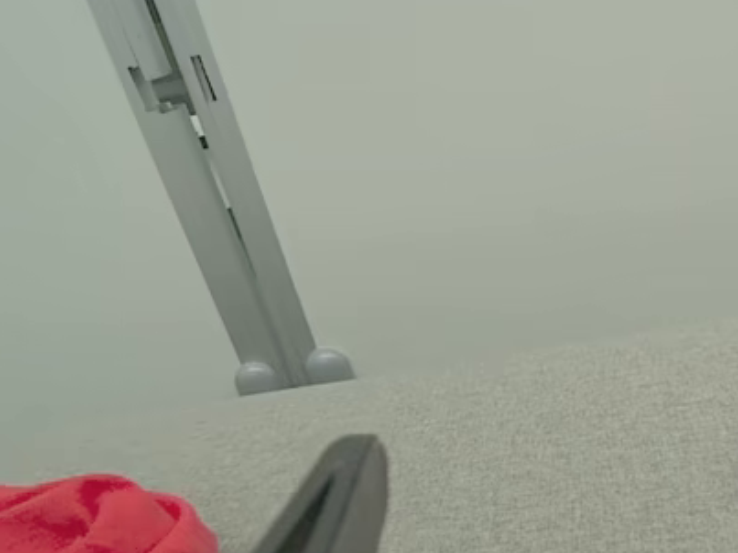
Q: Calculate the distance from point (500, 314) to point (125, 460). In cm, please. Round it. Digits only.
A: 42
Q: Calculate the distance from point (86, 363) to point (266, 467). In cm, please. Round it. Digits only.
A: 53
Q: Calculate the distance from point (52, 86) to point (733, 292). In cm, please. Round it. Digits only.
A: 59
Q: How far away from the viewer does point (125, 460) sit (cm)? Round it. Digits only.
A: 46
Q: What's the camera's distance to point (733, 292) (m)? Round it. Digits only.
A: 0.76
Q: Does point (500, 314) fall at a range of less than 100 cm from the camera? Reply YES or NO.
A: YES.
